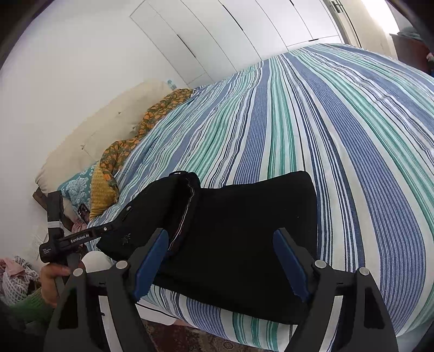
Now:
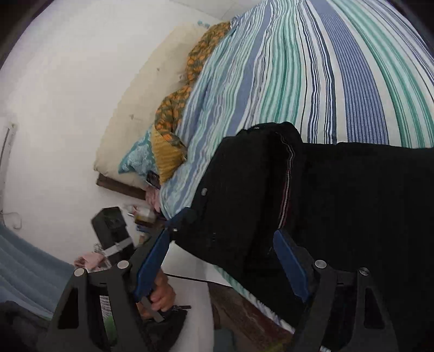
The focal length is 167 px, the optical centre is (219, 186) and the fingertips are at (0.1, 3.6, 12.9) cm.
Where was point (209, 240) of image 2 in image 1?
[125, 239]
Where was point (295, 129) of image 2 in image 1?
[197, 178]
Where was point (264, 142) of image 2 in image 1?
[174, 183]
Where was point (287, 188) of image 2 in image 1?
[185, 213]
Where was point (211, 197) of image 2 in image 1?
[129, 214]
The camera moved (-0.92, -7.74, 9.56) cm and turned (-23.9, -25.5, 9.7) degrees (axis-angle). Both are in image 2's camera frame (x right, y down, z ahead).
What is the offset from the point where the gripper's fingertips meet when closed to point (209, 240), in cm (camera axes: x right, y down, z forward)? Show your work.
In image 1: (125, 239)
Lens distortion: too large to triangulate
Depth: about 21.2 cm
Right of the camera: about -1.3 cm
Down from the camera: about 7.2 cm
Offset = (right, down, depth) - fingertips = (-1.3, 7.2, 21.2) - (0.1, 3.6, 12.9) = (-1.4, 3.6, 8.3) cm
Between the fingers? no
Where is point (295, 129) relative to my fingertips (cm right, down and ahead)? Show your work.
In image 1: (197, 178)
Lens distortion: too large to triangulate
Depth: about 18.2 cm
Right of the camera: about 9.4 cm
Down from the camera: about -7.0 cm
Offset = (right, down, depth) - fingertips = (9.4, -7.0, 18.2) - (0.1, 3.6, 12.9) = (9.3, -10.6, 5.3) cm
Between the fingers? no
